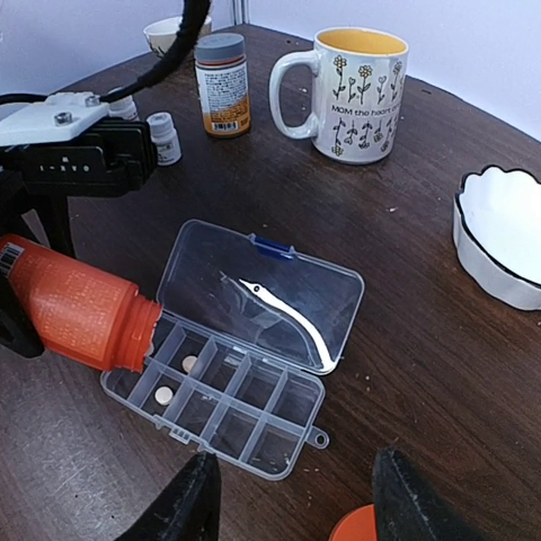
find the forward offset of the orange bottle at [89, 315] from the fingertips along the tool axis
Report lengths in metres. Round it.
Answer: 0.08
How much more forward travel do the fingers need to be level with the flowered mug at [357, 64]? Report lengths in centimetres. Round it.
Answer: 26
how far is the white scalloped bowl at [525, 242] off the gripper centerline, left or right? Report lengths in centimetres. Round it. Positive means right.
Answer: 21
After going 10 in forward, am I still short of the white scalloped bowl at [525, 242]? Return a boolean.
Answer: false
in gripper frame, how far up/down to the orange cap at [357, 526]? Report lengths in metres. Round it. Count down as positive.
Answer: 0.11
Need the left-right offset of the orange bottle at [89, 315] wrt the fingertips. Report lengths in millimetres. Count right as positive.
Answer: -101
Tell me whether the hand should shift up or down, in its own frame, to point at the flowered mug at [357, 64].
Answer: up
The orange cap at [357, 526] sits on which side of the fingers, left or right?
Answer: right
